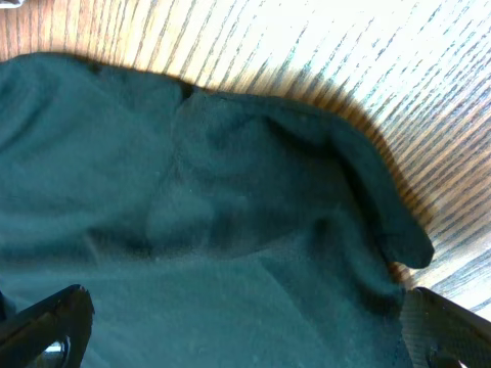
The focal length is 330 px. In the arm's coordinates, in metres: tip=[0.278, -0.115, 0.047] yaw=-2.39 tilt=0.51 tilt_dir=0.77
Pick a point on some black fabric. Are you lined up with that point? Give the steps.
Black fabric: pixel (171, 194)
Where the gripper would land: (306, 223)
Error right in the picture ≈ -0.071 m
Error up in the picture ≈ -0.005 m, ignoring height (the point only appears above the landing spot because of the viewpoint)
Picture right, in the arm's axes = (cos(yaw), sin(yaw)) = (cos(-2.39), sin(-2.39)) = (-0.731, -0.683)
Picture up, in the arm's axes = (-sin(yaw), cos(yaw)) = (0.683, -0.731)
Move = error right × picture right + error up × picture up = -0.071 × (-0.731, -0.683) + (-0.005) × (0.683, -0.731) = (0.048, 0.052) m
Goal = tip + move = (0.278, -0.115) + (0.048, 0.052) = (0.326, -0.063) m
Distance to move = √(0.048² + 0.052²) = 0.071 m
Lined up (within 0.02 m)? 0.071 ≥ 0.02, so no
